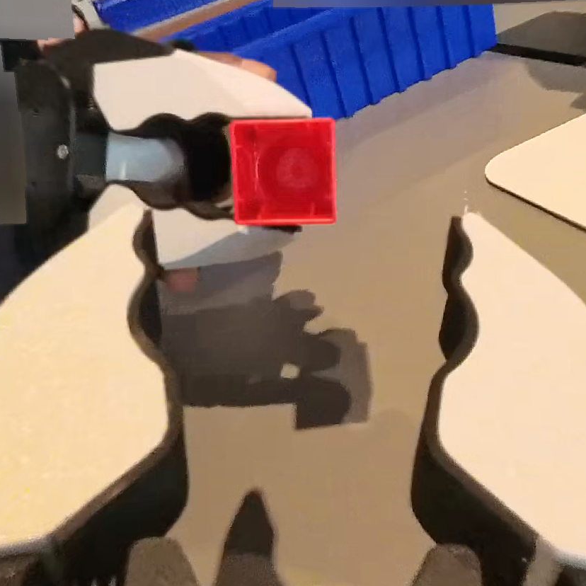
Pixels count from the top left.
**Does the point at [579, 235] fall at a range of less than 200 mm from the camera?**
No

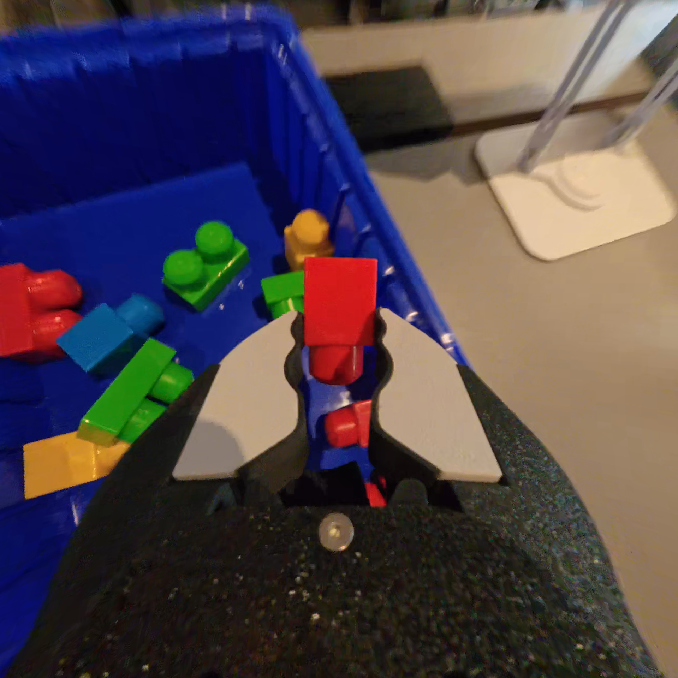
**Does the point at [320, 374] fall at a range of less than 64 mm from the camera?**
No

